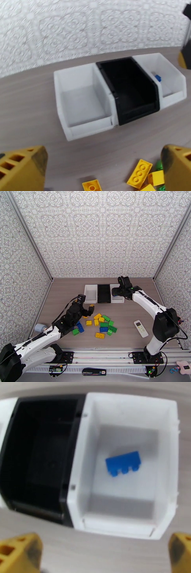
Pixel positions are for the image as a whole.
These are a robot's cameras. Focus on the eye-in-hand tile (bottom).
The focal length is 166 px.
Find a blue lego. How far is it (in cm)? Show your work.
Position in the image: (123, 464)
Edge pixels: (107, 468), (140, 460)
Size in pixels = √((140 - 107)² + (468 - 460)²) = 34 px
Physical size ≈ 4.7 cm
Depth = focal length × physical size / size in pixels = 166 × 4.7 / 34 = 22.9 cm
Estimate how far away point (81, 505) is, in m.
0.199
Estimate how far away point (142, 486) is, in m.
0.247
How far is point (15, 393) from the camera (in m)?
0.328
